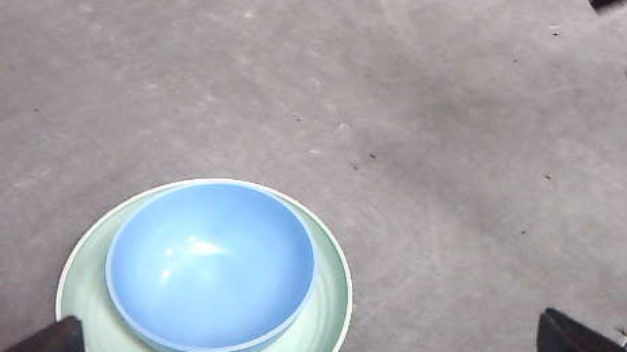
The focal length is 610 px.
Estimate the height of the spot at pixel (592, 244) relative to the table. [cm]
About 0.0 cm.
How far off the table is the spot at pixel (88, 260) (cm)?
About 1.8 cm.
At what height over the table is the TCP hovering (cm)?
About 28.5 cm.
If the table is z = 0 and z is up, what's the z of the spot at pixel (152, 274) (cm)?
About 1.7 cm.
